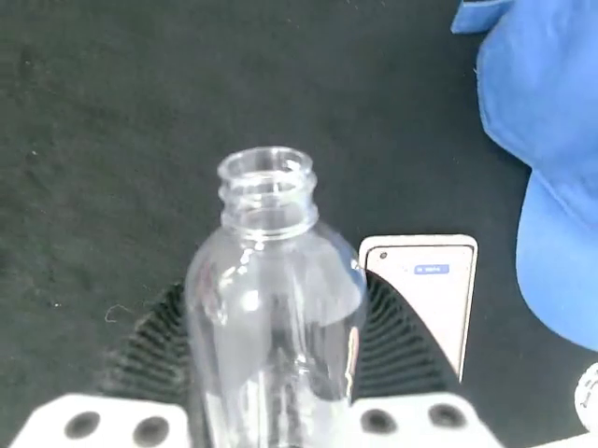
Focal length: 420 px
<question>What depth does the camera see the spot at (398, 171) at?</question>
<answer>~24.1cm</answer>
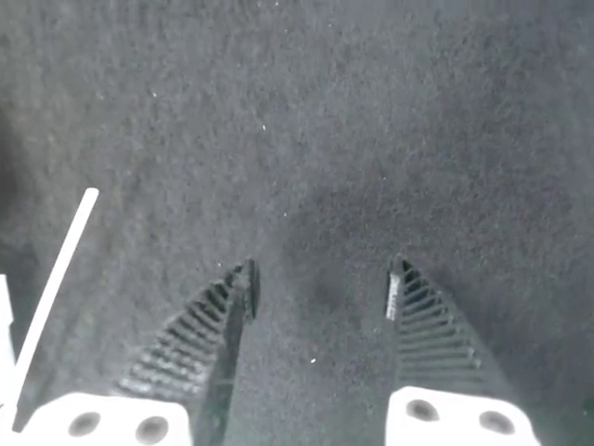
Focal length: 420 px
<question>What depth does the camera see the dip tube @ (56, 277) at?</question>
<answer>~14.8cm</answer>
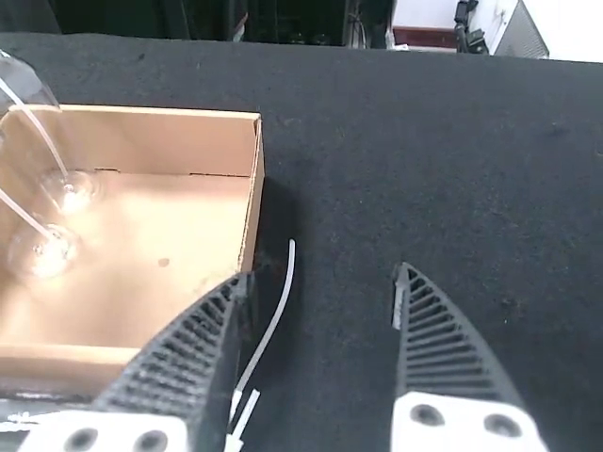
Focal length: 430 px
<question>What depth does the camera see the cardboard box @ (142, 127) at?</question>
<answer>~32.0cm</answer>
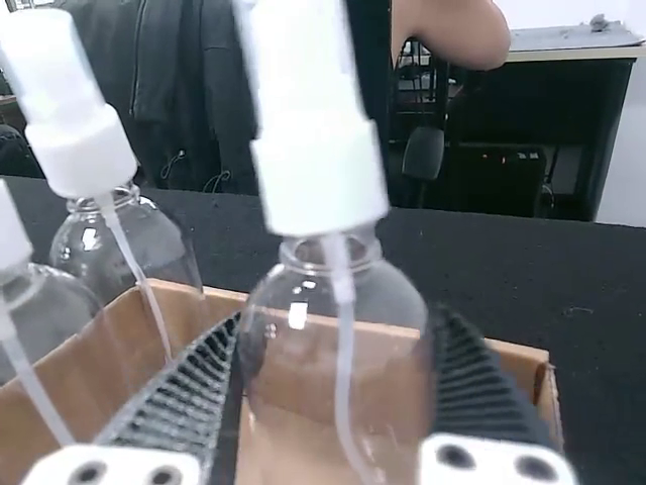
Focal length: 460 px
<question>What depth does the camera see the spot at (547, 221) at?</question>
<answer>~27.5cm</answer>
